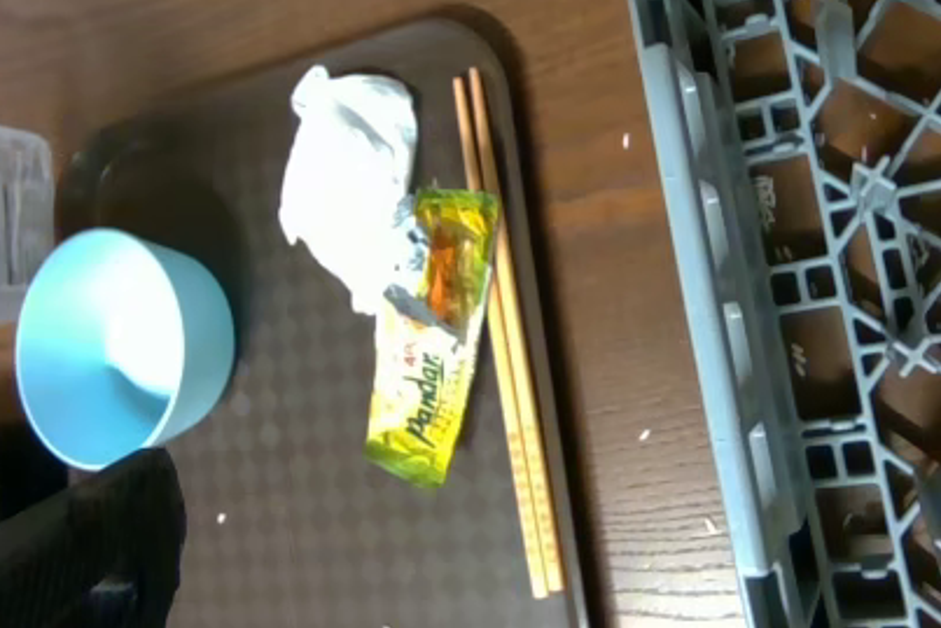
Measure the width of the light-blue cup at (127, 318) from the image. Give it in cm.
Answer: Around 11.7 cm, I'd say.
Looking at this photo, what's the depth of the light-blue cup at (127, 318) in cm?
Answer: Roughly 42.4 cm from the viewpoint.
